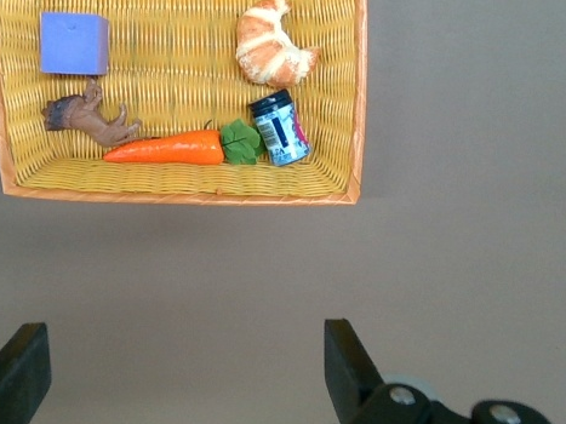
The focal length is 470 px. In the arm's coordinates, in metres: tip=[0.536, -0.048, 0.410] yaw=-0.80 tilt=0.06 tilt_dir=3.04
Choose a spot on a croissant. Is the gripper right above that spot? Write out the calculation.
Croissant: at (272, 61)
Spot straight below the gripper: (221, 160)
Offset right in the picture ≈ 0.057 m
Offset up in the picture ≈ 0.109 m
Picture right, in the arm's axes = (cos(yaw), sin(yaw)) = (cos(-0.80), sin(-0.80)) = (0.697, -0.717)
Picture up, in the arm's axes = (-sin(yaw), cos(yaw)) = (0.717, 0.697)
Move = offset right × picture right + offset up × picture up = 0.057 × (0.697, -0.717) + 0.109 × (0.717, 0.697) = (0.118, 0.035) m
New position = tip + move = (0.536, -0.048) + (0.118, 0.035) = (0.654, -0.013) m
Distance to move = √(0.118² + 0.035²) = 0.123 m
Lined up (within 0.02 m)? 0.123 ≥ 0.02, so no
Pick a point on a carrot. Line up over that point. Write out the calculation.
Carrot: at (199, 148)
Spot straight below the gripper: (221, 160)
Offset right in the picture ≈ -0.024 m
Offset up in the picture ≈ 0.014 m
Picture right, in the arm's axes = (cos(yaw), sin(yaw)) = (cos(-0.80), sin(-0.80)) = (0.697, -0.717)
Picture up, in the arm's axes = (-sin(yaw), cos(yaw)) = (0.717, 0.697)
Move = offset right × picture right + offset up × picture up = -0.024 × (0.697, -0.717) + 0.014 × (0.717, 0.697) = (-0.007, 0.027) m
New position = tip + move = (0.536, -0.048) + (-0.007, 0.027) = (0.529, -0.021) m
Distance to move = √((-0.007)² + 0.027²) = 0.028 m
Lined up already (within 0.02 m)? 0.028 ≥ 0.02, so no
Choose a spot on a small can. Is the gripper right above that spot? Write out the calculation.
Small can: at (274, 113)
Spot straight below the gripper: (221, 160)
Offset right in the picture ≈ 0.059 m
Offset up in the picture ≈ 0.052 m
Picture right, in the arm's axes = (cos(yaw), sin(yaw)) = (cos(-0.80), sin(-0.80)) = (0.697, -0.717)
Picture up, in the arm's axes = (-sin(yaw), cos(yaw)) = (0.717, 0.697)
Move = offset right × picture right + offset up × picture up = 0.059 × (0.697, -0.717) + 0.052 × (0.717, 0.697) = (0.078, -0.006) m
New position = tip + move = (0.536, -0.048) + (0.078, -0.006) = (0.614, -0.054) m
Distance to move = √(0.078² + (-0.006)²) = 0.078 m
Lined up (within 0.02 m)? 0.078 ≥ 0.02, so no
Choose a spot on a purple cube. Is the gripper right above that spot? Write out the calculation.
Purple cube: at (75, 39)
Spot straight below the gripper: (221, 160)
Offset right in the picture ≈ -0.148 m
Offset up in the picture ≈ 0.133 m
Picture right, in the arm's axes = (cos(yaw), sin(yaw)) = (cos(-0.80), sin(-0.80)) = (0.697, -0.717)
Picture up, in the arm's axes = (-sin(yaw), cos(yaw)) = (0.717, 0.697)
Move = offset right × picture right + offset up × picture up = -0.148 × (0.697, -0.717) + 0.133 × (0.717, 0.697) = (-0.008, 0.199) m
New position = tip + move = (0.536, -0.048) + (-0.008, 0.199) = (0.528, 0.151) m
Distance to move = √((-0.008)² + 0.199²) = 0.199 m
Lined up (within 0.02 m)? 0.199 ≥ 0.02, so no
